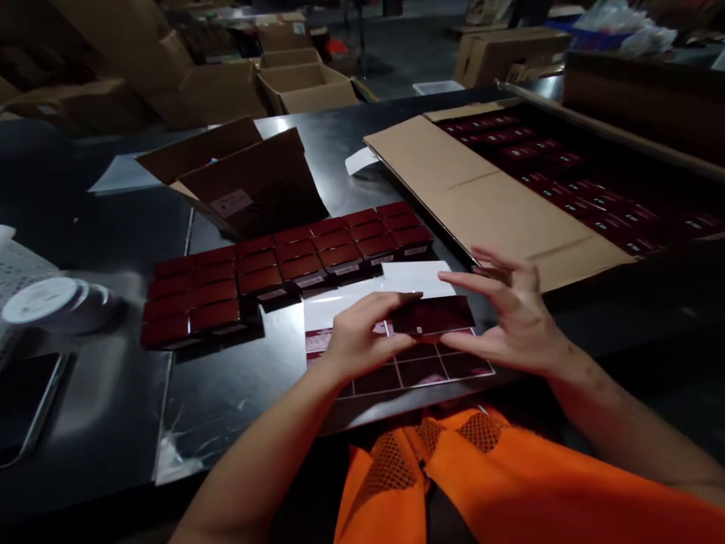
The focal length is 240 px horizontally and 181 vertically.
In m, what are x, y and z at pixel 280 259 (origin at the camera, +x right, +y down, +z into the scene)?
(-0.130, -0.027, 0.388)

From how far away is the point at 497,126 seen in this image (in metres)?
0.521

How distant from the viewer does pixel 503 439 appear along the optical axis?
26.4 centimetres

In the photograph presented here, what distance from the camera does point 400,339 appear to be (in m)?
0.237

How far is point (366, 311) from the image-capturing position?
232mm

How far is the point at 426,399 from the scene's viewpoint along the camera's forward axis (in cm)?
30.0

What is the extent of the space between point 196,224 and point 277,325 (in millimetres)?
390

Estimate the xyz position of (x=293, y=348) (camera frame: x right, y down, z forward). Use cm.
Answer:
(-10.1, 14.9, 36.1)

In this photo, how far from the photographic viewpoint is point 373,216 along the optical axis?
43.2 cm

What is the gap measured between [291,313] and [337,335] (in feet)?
0.595

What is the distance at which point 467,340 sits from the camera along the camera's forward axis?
210 millimetres

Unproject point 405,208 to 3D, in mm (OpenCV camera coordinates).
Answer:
(81, -157, 434)

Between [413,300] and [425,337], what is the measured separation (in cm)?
5.1

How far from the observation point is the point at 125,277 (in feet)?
1.978

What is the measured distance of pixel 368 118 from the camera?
824 mm

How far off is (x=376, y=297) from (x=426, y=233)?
0.699 feet

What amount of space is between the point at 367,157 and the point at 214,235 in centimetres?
42.7
